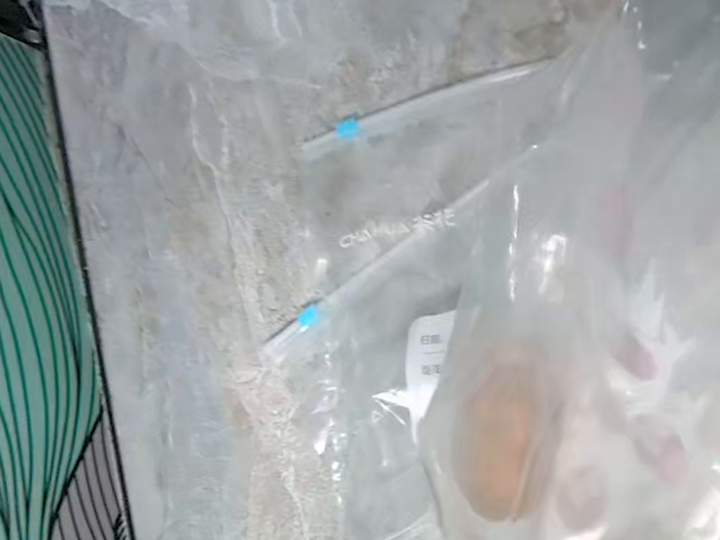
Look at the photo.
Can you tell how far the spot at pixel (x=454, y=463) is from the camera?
39.5 centimeters

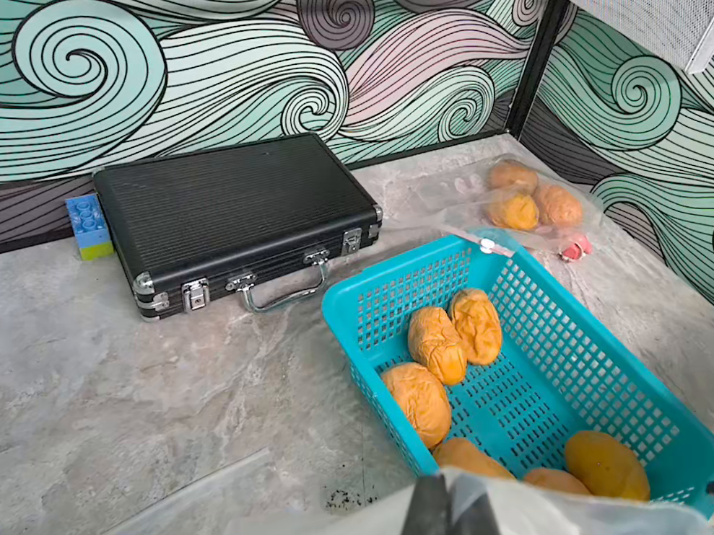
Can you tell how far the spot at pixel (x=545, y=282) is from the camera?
55.0 centimeters

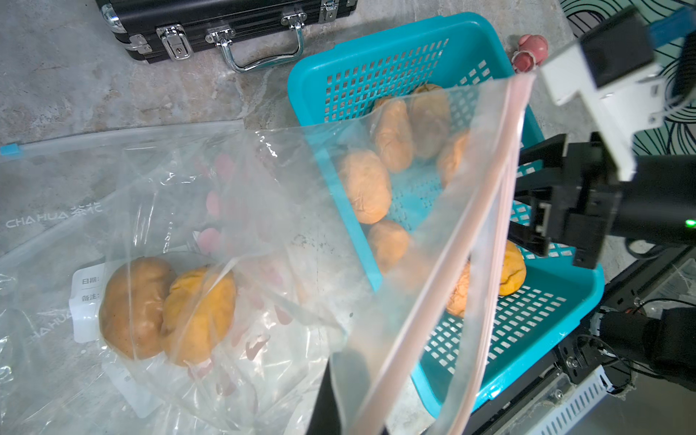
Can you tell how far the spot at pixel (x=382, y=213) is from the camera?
31.3 centimeters

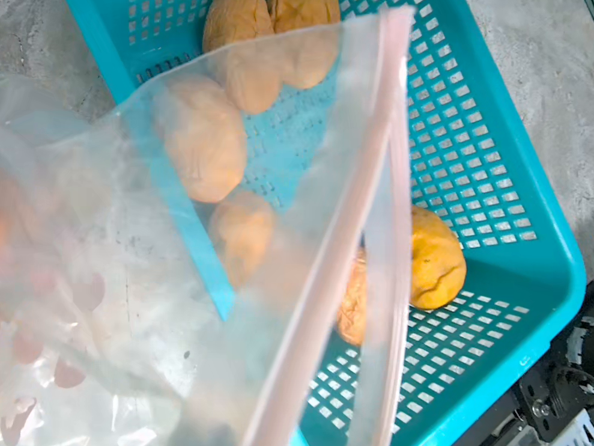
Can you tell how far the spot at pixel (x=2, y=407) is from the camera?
23.6 centimeters

